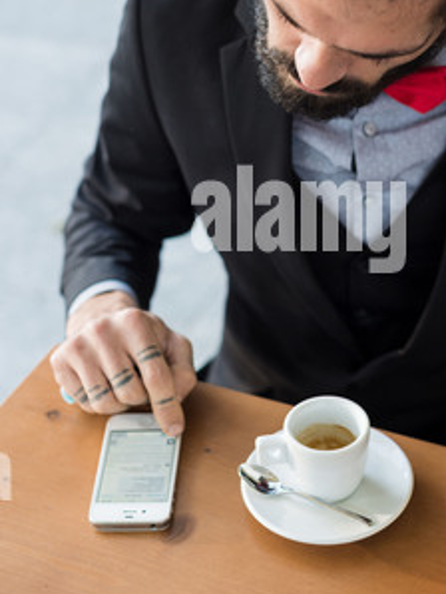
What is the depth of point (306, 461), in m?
1.05
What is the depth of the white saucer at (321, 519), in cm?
103.8
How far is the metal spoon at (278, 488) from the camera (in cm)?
105.1
